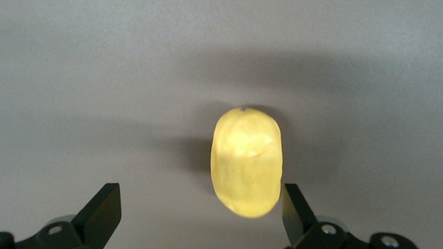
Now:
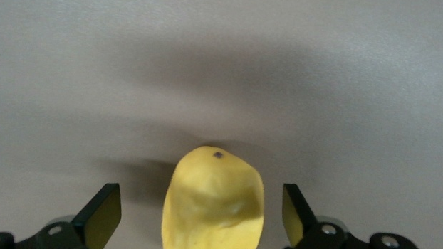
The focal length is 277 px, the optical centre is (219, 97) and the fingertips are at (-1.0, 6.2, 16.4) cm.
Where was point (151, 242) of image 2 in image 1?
[208, 194]
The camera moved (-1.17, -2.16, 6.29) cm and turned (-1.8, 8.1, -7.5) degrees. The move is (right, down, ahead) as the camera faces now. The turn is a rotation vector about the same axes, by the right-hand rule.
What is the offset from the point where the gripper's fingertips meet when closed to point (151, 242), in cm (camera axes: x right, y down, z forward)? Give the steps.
Match in image 1: (208, 194)
Lens distortion: small
With the camera's turn undone = (208, 194) rotated by (1.8, -8.1, 7.5) degrees = (157, 181)
Shift in y = 181 - 242 = -61 px
Pixels from centre = 181 - 97 = 84 px
Depth = (focal length * move down - pixels from centre * move ahead) / shift = (277 * (-2.16) - 84 * 6.29) / (-61) = (-598.32 - 528.36) / (-61) = -1126.68 / (-61) = 18.5 cm
Right of the camera = (x - centre x) * depth / focal length = (151 - 219) * 18.5 / 277 = -4.5 cm
Down from the camera = (y - centre y) * depth / focal length = (242 - 97) * 18.5 / 277 = 9.7 cm
Offset = (right, down, depth) - fingertips = (-4.5, 9.7, 18.5) - (-1.0, 6.2, 16.4) = (-3.5, 3.5, 2.1) cm
Is that point where the fingertips would close? no
